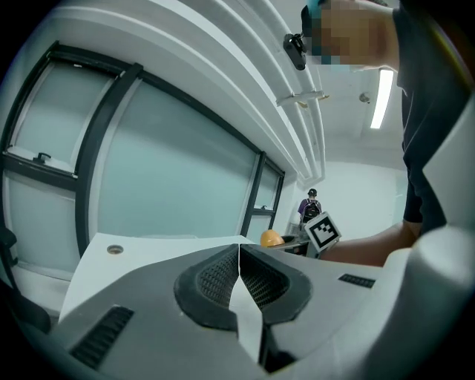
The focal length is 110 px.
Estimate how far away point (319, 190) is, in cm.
262.0
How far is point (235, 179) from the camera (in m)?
1.451
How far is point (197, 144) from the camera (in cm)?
100.6
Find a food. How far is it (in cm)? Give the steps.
Pixel: (272, 238)
Opposite edges: (260, 238), (281, 238)
Apparent size = 281 − 260 = 21 px
Physical size ≈ 5.9 cm
Distance from the camera = focal length × physical size / apparent size = 110 × 5.9 / 21 = 30.9 cm
